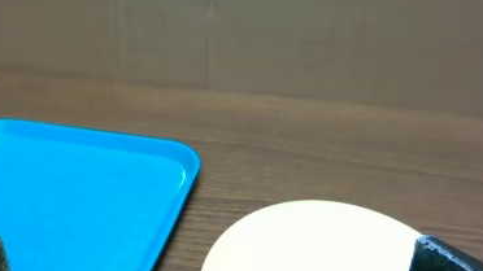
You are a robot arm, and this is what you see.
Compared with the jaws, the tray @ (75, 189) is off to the left.
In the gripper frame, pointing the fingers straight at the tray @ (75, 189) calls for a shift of 132 millimetres to the left and 181 millimetres down.
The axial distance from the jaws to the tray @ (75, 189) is 272 millimetres.
